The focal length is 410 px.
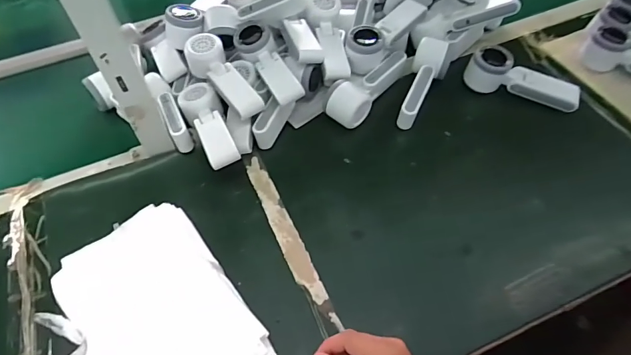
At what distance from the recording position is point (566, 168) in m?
0.698

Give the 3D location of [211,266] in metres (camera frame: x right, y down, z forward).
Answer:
(-0.118, 0.101, 0.460)

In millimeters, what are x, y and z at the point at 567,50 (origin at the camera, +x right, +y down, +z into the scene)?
(413, -208, 688)

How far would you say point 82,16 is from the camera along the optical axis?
418 mm

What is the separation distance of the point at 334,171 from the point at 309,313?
0.201 m

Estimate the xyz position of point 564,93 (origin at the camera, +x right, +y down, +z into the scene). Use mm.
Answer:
(362, -123, 612)

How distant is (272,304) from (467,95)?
1.492ft

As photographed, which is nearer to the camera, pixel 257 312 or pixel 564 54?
pixel 257 312

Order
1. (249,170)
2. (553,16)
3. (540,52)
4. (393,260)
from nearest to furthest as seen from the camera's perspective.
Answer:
(393,260) → (249,170) → (540,52) → (553,16)

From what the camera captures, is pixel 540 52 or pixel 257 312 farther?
pixel 540 52

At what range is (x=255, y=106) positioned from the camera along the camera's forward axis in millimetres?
585

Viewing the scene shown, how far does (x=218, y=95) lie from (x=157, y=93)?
0.327ft

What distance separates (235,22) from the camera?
646mm

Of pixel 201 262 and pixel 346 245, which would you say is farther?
pixel 346 245

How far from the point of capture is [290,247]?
1.679ft

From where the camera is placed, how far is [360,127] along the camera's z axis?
0.621 metres

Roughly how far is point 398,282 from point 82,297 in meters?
0.361

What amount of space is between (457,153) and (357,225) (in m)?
0.195

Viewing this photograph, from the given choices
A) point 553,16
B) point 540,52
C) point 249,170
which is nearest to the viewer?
point 249,170

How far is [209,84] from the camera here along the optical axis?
605 millimetres

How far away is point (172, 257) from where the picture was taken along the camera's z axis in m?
0.465

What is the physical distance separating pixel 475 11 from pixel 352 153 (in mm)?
307

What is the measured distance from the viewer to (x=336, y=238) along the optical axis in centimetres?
54.1
